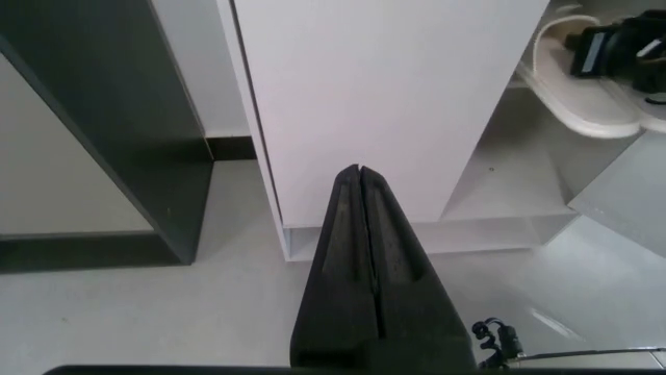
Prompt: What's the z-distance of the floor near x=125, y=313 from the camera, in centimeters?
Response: 60.3 centimeters

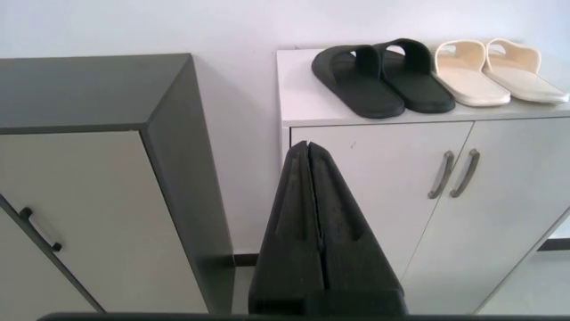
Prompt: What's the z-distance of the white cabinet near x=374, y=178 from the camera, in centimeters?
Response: 44.8 centimeters

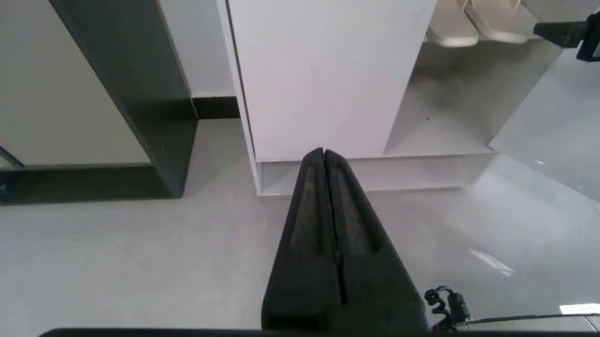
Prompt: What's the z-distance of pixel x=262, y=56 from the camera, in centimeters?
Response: 42.1 centimeters

